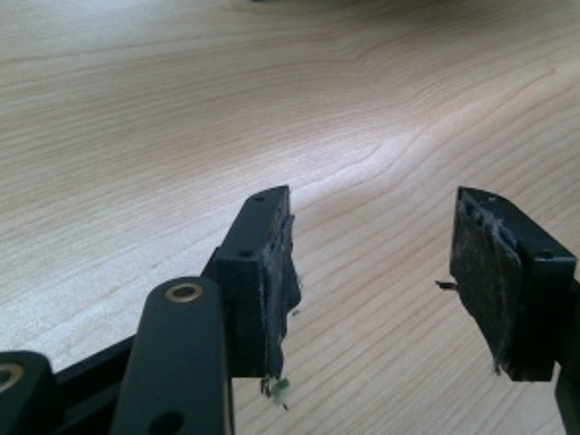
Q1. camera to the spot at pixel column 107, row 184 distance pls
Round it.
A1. The spot at pixel column 107, row 184 sits about 16 centimetres away.

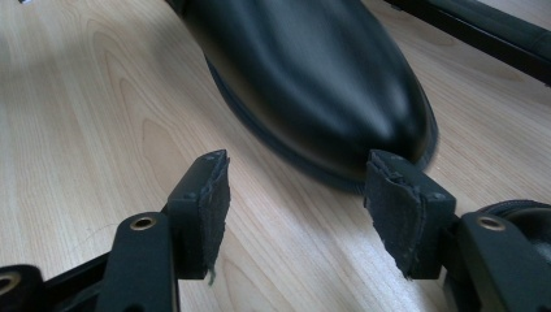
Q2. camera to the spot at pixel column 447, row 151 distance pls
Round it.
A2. The spot at pixel column 447, row 151 sits about 17 centimetres away.

